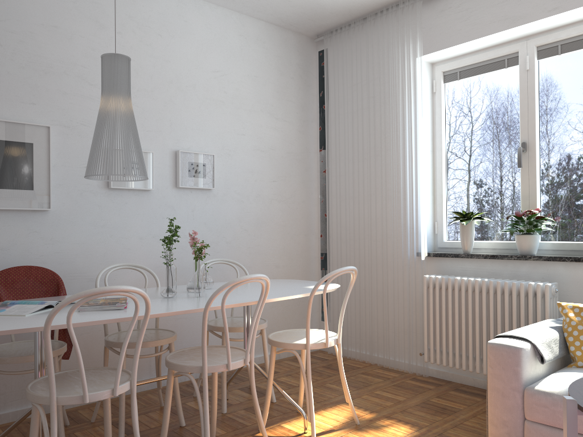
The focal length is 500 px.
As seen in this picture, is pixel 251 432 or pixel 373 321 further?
pixel 373 321

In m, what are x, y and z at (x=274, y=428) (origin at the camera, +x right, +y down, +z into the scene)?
(-0.10, 1.13, 2.84)

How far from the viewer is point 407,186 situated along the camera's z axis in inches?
154

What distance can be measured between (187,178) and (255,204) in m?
0.70

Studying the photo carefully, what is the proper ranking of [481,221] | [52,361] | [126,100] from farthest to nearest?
[481,221], [126,100], [52,361]

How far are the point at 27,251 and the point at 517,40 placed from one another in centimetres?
356

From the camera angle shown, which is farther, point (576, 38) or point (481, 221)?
point (481, 221)

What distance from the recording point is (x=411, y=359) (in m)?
3.87

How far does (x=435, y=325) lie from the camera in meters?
3.60

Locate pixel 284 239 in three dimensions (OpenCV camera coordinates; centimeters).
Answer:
(-6, 11, 445)

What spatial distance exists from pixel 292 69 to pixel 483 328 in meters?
2.72

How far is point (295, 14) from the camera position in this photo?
4189 mm

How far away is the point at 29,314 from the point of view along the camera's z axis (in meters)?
2.10

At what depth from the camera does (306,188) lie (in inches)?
182

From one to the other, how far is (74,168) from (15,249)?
0.62 meters

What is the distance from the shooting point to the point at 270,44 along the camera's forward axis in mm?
4364

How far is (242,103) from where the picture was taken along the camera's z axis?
13.6ft

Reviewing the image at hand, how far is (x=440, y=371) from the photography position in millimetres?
3755

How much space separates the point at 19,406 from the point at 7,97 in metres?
1.85

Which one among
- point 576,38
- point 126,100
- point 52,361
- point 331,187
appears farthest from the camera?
point 331,187

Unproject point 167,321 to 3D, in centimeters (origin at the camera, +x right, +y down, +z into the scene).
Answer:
(-90, 69, 368)

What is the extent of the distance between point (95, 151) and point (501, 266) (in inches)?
104

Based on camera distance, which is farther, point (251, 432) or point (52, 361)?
point (251, 432)
